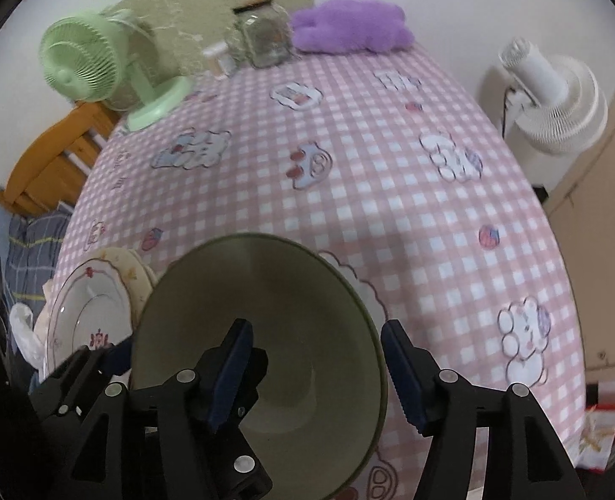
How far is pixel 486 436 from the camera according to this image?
0.411 ft

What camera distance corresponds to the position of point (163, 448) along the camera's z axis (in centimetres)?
4.3

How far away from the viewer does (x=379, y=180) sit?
0.782ft

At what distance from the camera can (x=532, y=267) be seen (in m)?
0.173

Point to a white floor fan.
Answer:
(559, 100)

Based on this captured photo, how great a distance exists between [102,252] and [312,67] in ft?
1.344

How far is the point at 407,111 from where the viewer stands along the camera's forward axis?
0.279m

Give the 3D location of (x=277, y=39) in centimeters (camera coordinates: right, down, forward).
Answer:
(-5.6, -37.1, 34.7)

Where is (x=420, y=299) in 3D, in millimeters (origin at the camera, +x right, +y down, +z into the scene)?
(87, 37, 185)

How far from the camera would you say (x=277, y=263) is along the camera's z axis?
113mm

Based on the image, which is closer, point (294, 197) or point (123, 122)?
point (294, 197)

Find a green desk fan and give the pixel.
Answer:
[85,66]

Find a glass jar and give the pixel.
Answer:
[264,34]

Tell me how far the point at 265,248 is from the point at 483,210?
21.1 centimetres

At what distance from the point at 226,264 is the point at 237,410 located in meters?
0.067

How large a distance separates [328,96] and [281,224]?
0.211 meters

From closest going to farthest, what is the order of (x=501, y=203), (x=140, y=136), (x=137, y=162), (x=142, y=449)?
(x=142, y=449), (x=501, y=203), (x=137, y=162), (x=140, y=136)

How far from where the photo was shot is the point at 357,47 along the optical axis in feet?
1.173

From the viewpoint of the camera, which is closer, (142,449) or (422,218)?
(142,449)

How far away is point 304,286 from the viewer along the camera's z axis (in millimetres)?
113

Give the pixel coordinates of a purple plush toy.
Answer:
(352, 26)
